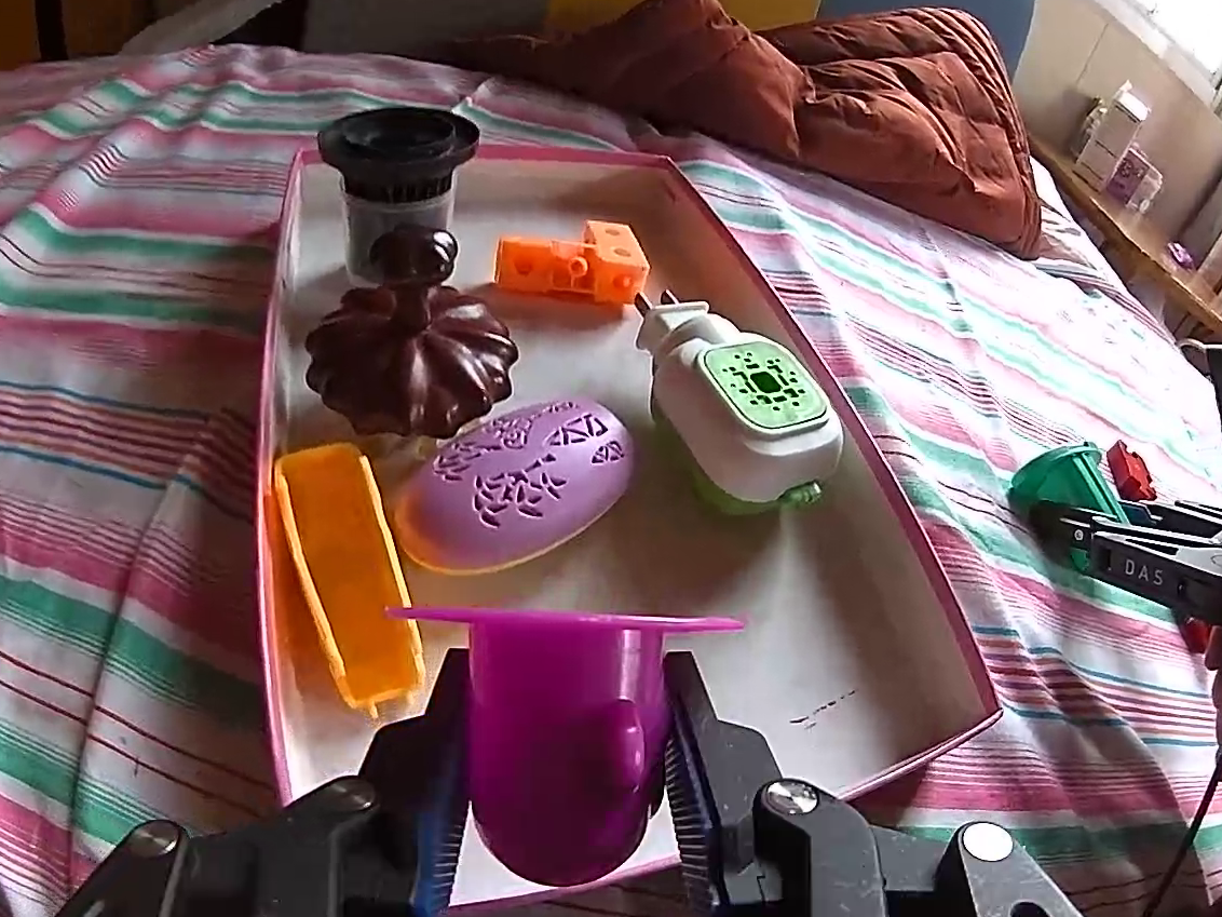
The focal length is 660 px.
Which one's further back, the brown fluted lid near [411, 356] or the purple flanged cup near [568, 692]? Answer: the brown fluted lid
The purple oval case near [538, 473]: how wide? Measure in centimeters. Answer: 3.9 cm
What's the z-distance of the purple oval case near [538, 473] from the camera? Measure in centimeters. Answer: 17.4 cm
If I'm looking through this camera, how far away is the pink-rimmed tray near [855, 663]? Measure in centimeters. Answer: 18.9 cm
